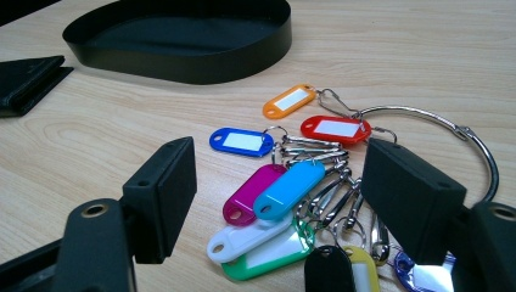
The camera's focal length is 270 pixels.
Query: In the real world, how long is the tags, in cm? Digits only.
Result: 4.8
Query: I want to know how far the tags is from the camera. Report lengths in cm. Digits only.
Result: 14.2
